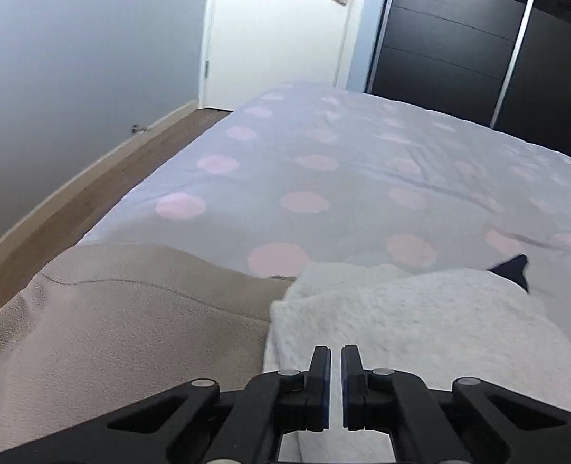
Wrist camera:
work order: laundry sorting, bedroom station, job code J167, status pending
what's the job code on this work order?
the job code is J167.
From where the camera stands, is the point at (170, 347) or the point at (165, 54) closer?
the point at (170, 347)
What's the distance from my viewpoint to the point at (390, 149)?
about 31.8 in
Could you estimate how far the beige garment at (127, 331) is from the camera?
about 9.9 in
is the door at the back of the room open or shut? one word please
shut
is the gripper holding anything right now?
no, its two black fingers look empty, with white fabric just beyond them.
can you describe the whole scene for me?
a black gripper is pointing over a bed covered with a pale grey sheet that has pink dots. a beige fabric item and a fluffy white one are lying on it, with a bit of something dark poking out behind the white one. in the background there's a grey wall, a wooden floor, a white door and some dark panels.
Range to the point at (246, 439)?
about 2.7 in
